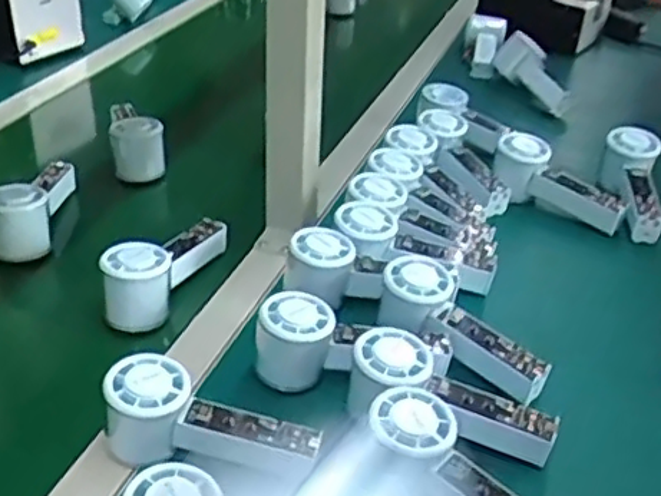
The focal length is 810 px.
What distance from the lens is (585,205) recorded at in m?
0.908

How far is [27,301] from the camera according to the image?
0.834 meters

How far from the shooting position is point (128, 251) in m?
0.682

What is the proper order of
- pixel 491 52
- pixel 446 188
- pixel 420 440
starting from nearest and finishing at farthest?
pixel 420 440
pixel 446 188
pixel 491 52

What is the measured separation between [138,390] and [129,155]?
42.4 cm

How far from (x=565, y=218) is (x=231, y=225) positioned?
0.381m

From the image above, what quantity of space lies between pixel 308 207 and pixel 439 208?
14.4 centimetres

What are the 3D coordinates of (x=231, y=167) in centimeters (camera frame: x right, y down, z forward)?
(-10.1, -8.2, 82.3)

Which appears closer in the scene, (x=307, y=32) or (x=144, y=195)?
(x=307, y=32)

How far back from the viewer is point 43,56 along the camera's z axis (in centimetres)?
113.8

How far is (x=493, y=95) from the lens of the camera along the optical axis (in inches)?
45.96

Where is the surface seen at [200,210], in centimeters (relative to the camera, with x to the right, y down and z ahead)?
(-14.0, -4.1, 86.7)

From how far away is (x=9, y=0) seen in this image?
1.087m

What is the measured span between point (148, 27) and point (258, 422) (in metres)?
0.933

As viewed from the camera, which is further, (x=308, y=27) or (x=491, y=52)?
(x=491, y=52)

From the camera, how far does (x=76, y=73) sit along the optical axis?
124.1 cm

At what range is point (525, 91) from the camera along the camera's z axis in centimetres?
117.6

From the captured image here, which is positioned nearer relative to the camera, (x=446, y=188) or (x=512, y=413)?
(x=512, y=413)

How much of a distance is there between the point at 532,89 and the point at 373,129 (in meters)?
0.239

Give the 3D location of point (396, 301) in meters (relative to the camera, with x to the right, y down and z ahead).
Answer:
(0.056, 0.045, 0.686)

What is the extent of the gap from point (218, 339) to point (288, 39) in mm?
279

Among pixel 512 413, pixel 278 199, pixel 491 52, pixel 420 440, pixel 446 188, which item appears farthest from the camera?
pixel 491 52

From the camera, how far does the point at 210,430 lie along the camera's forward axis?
0.549 m
